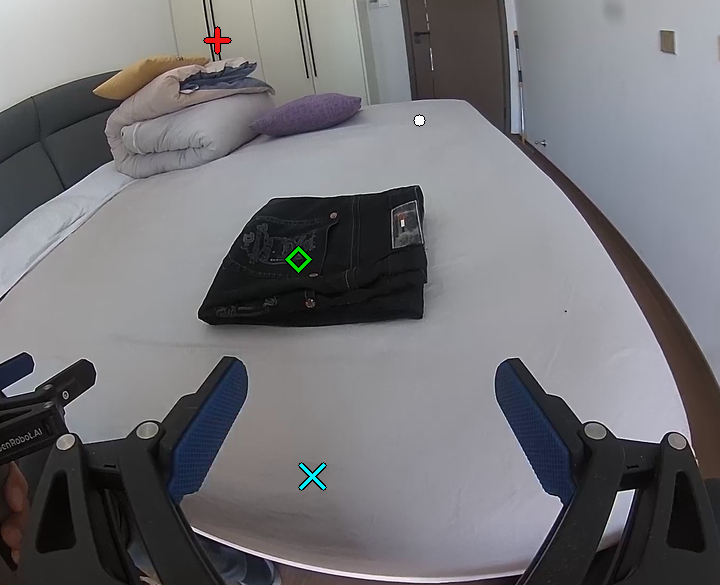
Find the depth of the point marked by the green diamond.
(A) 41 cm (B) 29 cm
A
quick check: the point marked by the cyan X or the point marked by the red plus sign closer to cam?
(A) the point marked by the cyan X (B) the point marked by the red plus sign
A
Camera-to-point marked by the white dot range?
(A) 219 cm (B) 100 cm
B
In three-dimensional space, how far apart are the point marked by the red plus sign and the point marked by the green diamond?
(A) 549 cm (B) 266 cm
B
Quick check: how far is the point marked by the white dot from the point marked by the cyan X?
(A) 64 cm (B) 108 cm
B
